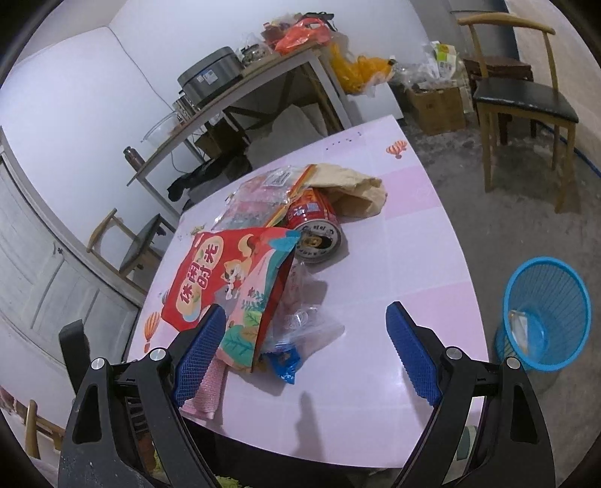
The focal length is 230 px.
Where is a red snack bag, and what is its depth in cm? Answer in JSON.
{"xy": [239, 270], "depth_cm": 21.8}
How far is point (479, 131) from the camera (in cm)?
95.0
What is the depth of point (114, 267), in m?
1.109
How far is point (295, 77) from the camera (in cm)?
131.5
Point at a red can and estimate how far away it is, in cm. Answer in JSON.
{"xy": [311, 216], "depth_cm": 23.3}
